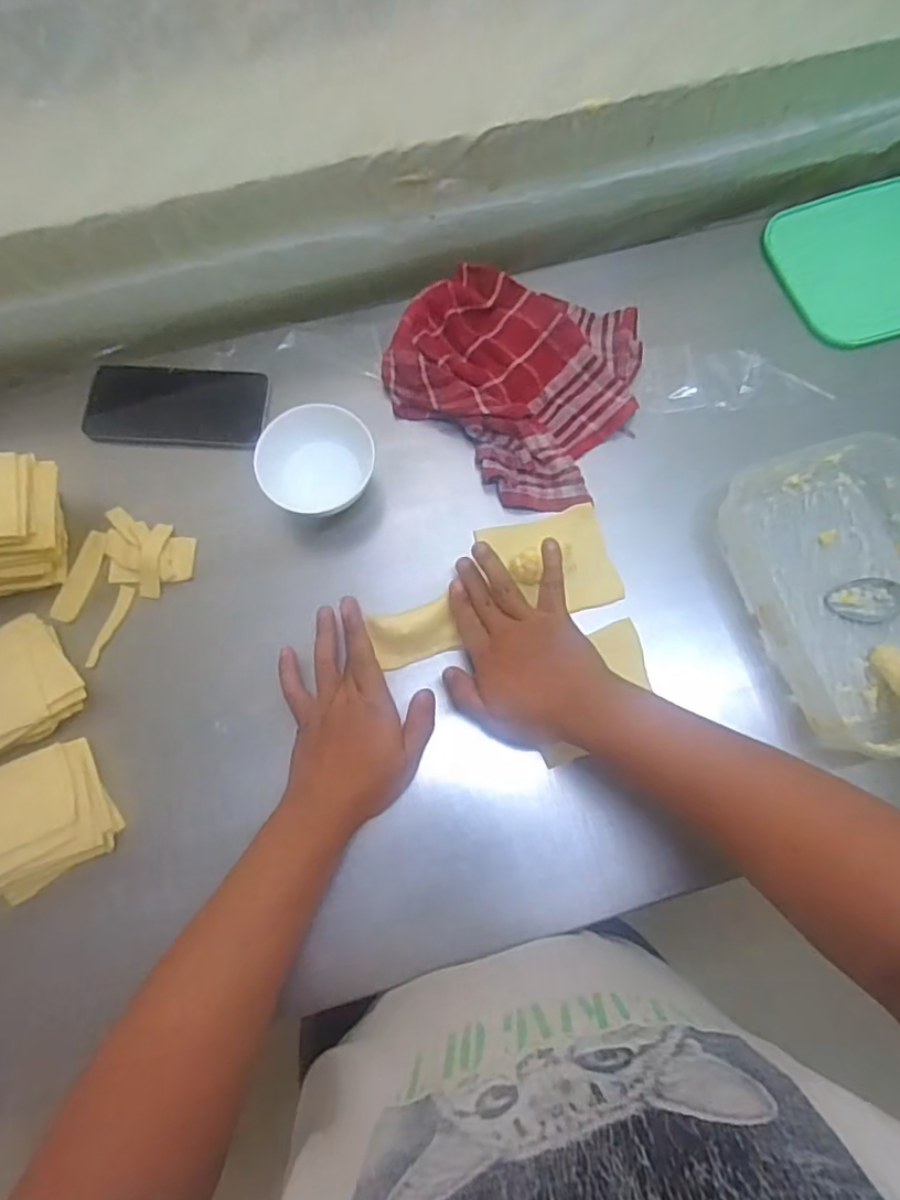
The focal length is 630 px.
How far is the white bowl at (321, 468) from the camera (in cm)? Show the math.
Opposite edges: (253, 459), (375, 459)
Physical size ≈ 10.8 cm
Size in the image = 375 - 253 = 122 px
Depth = focal length · physical size / size in the image = 630 · 10.8 / 122 = 55.8 cm
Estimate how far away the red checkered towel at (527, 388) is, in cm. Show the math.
Opposite edges: (381, 368), (640, 368)
Physical size ≈ 24.4 cm
Size in the image = 640 - 381 = 259 px
Depth = focal length · physical size / size in the image = 630 · 24.4 / 259 = 59.4 cm
